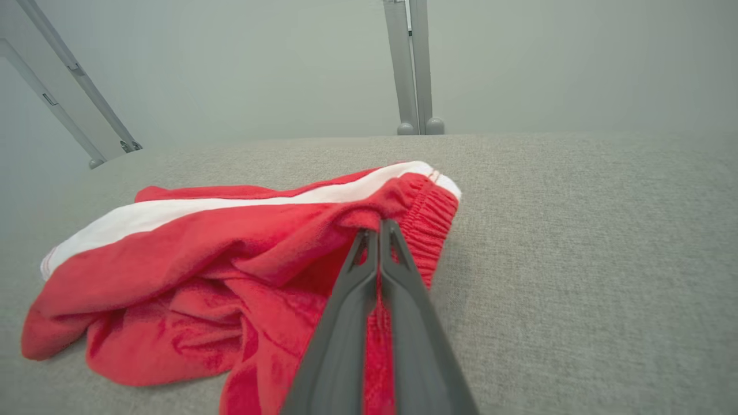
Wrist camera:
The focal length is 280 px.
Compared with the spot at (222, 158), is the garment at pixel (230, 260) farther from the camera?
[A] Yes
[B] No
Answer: [B] No
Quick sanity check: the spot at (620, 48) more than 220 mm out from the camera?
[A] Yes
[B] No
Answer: [A] Yes
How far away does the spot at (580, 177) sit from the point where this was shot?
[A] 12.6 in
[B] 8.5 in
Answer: [B] 8.5 in
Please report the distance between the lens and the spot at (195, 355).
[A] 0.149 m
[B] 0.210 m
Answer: [A] 0.149 m
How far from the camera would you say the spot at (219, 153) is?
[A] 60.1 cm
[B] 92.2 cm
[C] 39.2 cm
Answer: [C] 39.2 cm
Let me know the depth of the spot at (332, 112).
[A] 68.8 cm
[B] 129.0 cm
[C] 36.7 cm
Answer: [A] 68.8 cm
